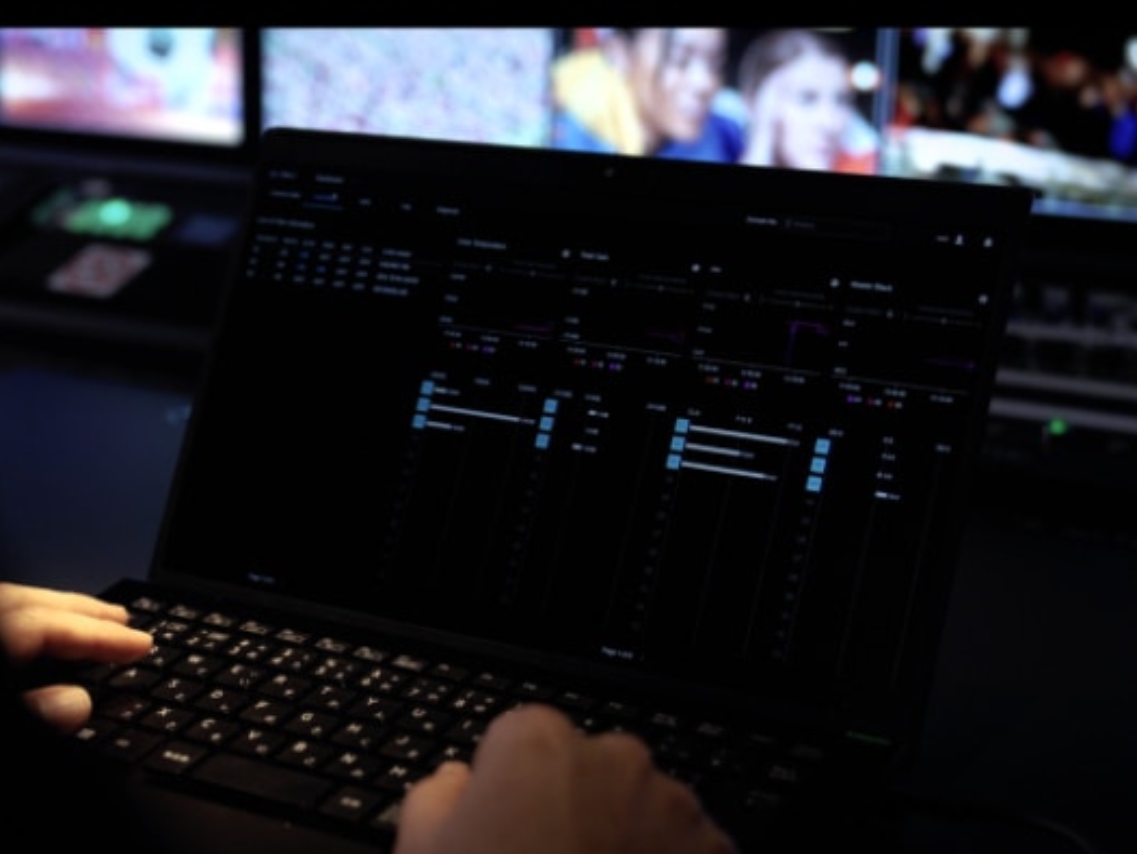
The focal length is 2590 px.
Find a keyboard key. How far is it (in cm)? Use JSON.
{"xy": [264, 781], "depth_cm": 82.8}
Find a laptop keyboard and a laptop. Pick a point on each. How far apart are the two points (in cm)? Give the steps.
Laptop keyboard: at (375, 721), depth ≈ 85.9 cm
Laptop: at (556, 491), depth ≈ 91.9 cm
Difference across the image ≈ 9.9 cm
Depth difference = 91.9 − 85.9 = 6.0 cm
Total distance = √(difference across the image² + depth difference²) = √(9.9² + 6.0²) = 11.6 cm
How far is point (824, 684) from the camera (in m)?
0.861
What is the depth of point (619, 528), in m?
0.905
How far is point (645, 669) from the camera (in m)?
0.887
